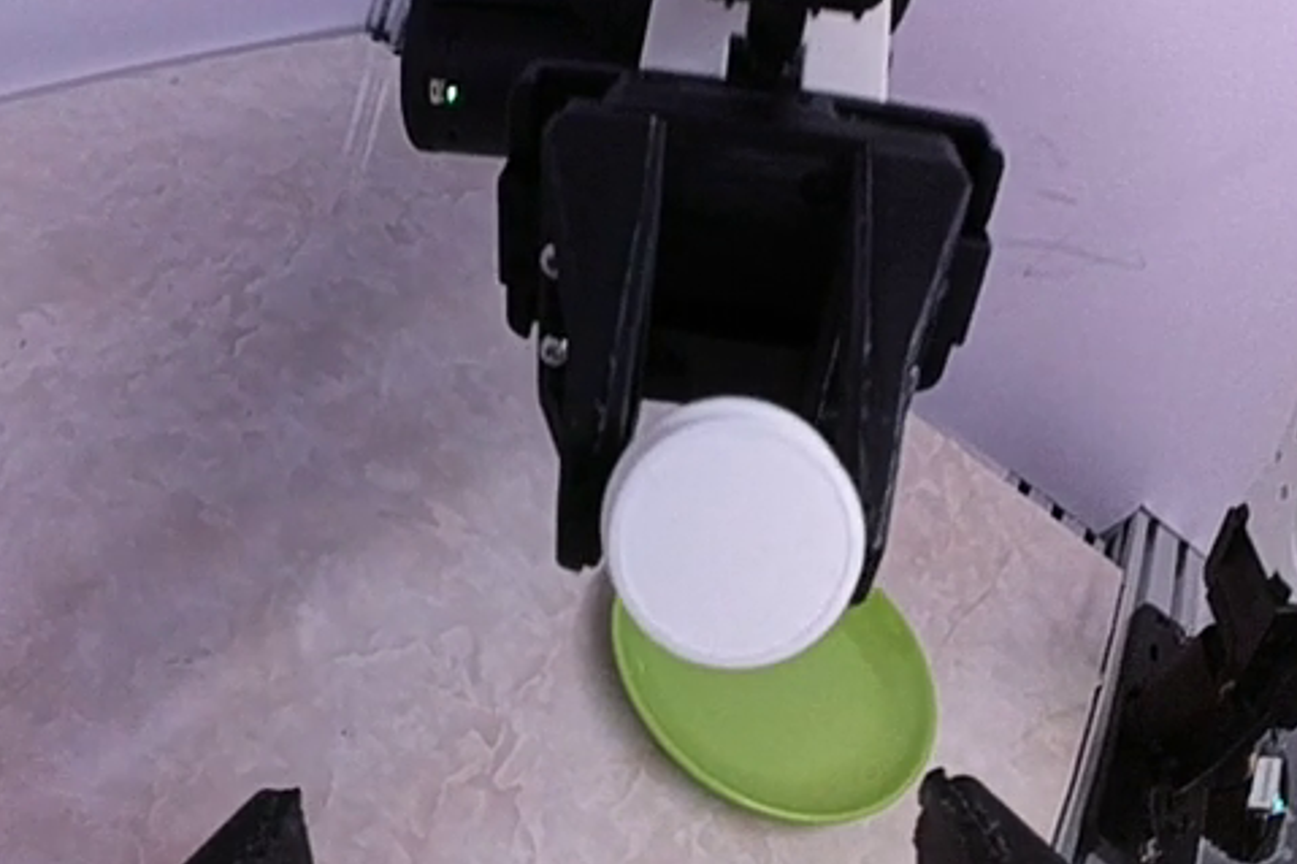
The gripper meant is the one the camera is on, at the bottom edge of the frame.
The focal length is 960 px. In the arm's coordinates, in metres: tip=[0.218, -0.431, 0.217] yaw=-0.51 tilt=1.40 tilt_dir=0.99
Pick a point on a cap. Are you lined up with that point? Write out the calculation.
Cap: pixel (732, 532)
Where the gripper would land if lowered straight down: below the image
Offset right in the image ≈ 0.005 m
Offset up in the image ≈ 0.026 m
Image right, in the arm's axes = (cos(yaw), sin(yaw)) = (cos(-0.51), sin(-0.51)) = (0.873, -0.488)
Image up, in the arm's axes = (-sin(yaw), cos(yaw)) = (0.488, 0.873)
Move = offset right × image right + offset up × image up = 0.005 × (0.873, -0.488) + 0.026 × (0.488, 0.873) = (0.017, 0.020) m
Goal = tip + move = (0.218, -0.431) + (0.017, 0.020) = (0.235, -0.411) m
Length of the move = √(0.017² + 0.020²) = 0.026 m
Lined up (within 0.02 m)? 0.026 ≥ 0.02, so no
